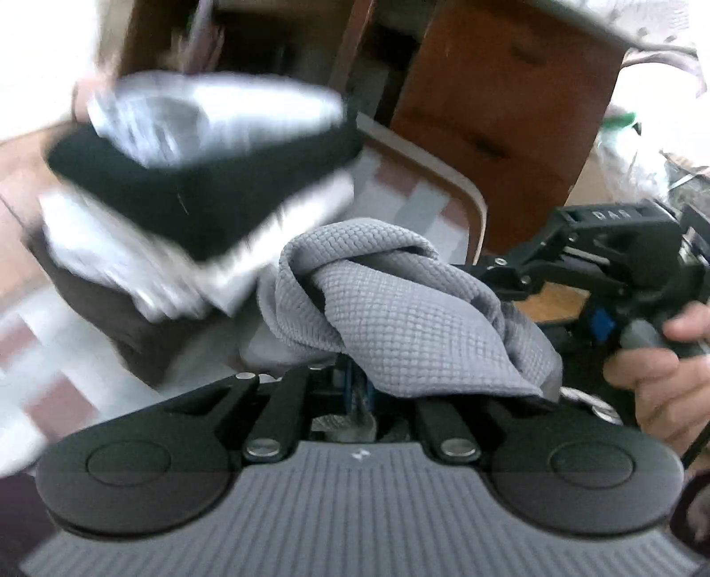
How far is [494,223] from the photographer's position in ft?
2.046

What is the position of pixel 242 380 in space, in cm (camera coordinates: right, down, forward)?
(-3.6, 3.0, 8.9)

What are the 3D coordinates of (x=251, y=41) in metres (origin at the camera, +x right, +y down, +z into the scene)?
(-0.279, -0.583, 0.615)

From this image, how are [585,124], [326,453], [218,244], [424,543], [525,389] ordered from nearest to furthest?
[424,543], [326,453], [525,389], [218,244], [585,124]

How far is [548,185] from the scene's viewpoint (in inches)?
21.80

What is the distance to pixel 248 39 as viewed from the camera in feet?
1.975

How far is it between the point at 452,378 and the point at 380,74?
28.13 inches

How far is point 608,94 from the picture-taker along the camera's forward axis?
42.9 cm

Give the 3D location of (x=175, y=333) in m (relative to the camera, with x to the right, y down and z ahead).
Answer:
(-0.189, 0.054, 0.284)

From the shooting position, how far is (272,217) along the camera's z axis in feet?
1.077

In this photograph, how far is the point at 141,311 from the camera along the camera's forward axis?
9.99 inches

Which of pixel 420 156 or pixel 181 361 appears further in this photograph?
pixel 420 156

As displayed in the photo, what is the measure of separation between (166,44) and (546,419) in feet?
4.021

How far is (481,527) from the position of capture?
38mm

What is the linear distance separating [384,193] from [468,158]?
0.181 meters

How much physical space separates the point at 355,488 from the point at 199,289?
274 millimetres

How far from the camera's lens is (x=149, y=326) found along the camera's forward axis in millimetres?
257

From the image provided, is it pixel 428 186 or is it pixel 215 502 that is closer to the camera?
pixel 215 502

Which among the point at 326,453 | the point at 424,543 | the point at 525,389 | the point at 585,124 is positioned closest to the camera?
the point at 424,543

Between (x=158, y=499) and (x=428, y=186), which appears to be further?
(x=428, y=186)

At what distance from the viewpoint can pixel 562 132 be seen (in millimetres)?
498

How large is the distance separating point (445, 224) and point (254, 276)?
0.401 meters

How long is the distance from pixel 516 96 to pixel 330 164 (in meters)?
0.391
